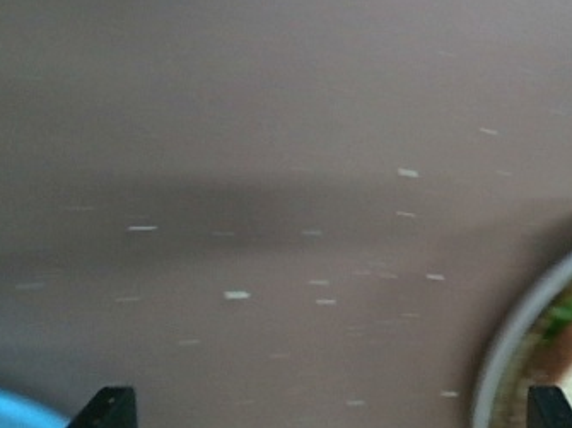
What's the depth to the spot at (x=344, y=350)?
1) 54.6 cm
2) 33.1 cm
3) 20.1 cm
2) 33.1 cm
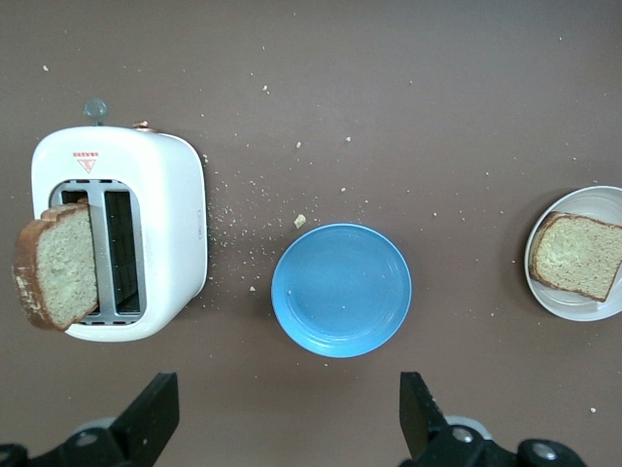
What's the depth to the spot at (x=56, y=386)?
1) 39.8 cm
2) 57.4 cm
2) 57.4 cm
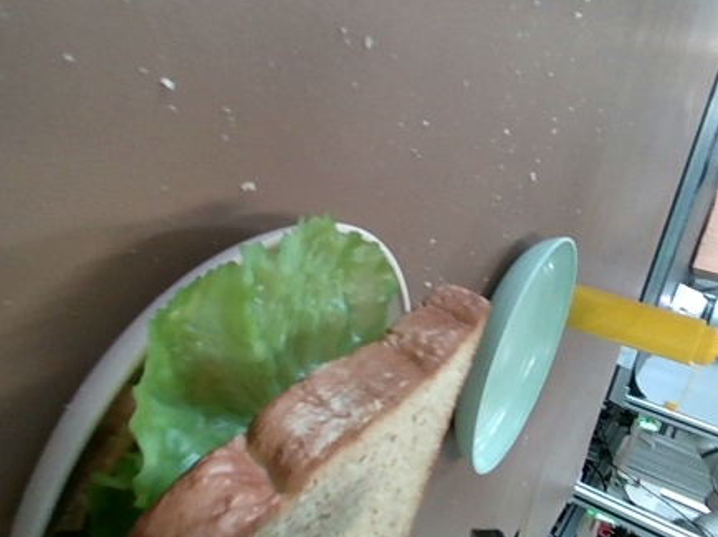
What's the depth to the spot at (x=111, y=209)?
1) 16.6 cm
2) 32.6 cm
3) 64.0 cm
1) 16.6 cm
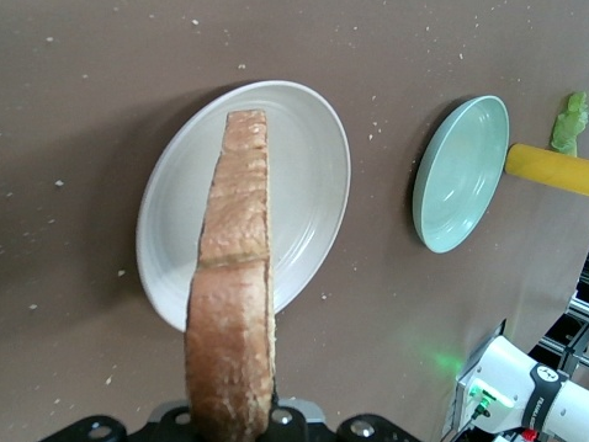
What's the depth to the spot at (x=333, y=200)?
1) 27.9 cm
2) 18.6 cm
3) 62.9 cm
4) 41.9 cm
4) 41.9 cm
